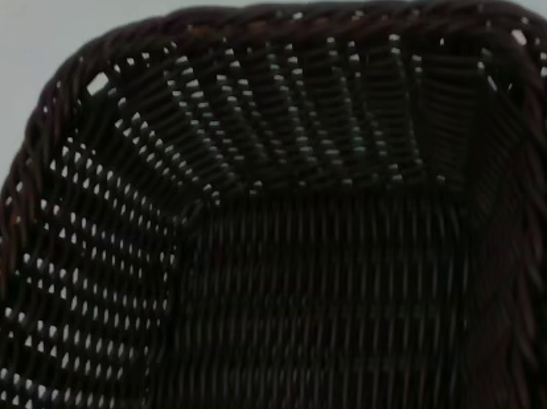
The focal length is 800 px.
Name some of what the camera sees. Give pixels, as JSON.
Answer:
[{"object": "black basket", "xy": [321, 334]}]

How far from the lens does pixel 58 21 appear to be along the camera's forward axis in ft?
1.628

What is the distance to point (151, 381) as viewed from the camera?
1.237 feet

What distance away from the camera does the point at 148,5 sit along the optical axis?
0.471 m

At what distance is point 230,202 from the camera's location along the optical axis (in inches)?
15.83
